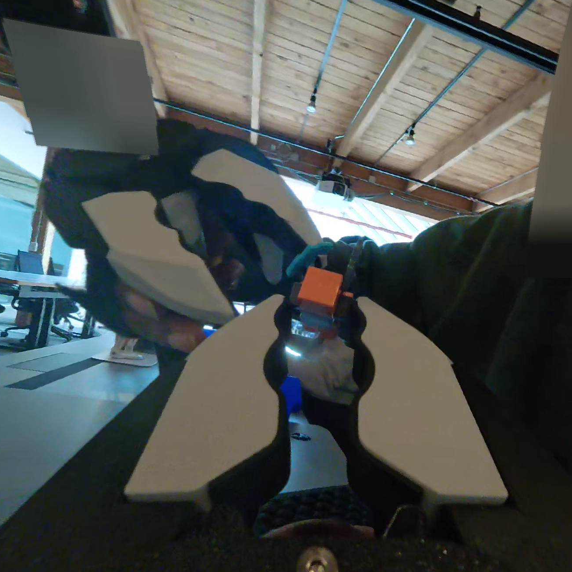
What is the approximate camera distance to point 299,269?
143mm

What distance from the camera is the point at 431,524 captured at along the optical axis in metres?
0.056

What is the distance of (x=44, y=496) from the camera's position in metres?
0.062

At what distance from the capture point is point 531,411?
0.233m

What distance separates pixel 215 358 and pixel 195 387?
1.1 cm

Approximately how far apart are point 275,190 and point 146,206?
54 millimetres

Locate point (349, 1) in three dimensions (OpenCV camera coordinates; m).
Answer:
(0.531, -2.230, 3.056)

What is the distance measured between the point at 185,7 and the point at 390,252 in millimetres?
4122

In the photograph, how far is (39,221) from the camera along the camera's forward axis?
510.8cm

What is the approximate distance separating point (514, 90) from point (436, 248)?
4.065 meters

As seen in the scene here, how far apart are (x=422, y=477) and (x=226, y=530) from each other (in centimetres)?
3.6

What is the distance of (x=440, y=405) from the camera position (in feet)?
0.247

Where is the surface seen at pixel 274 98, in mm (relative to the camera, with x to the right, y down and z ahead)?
(-99, -2162, 4484)

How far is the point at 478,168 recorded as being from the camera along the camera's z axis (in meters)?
4.714

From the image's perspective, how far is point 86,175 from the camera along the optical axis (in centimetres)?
17.8

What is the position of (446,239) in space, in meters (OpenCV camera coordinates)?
(0.169, -0.047, 0.362)

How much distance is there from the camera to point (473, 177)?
16.114 ft
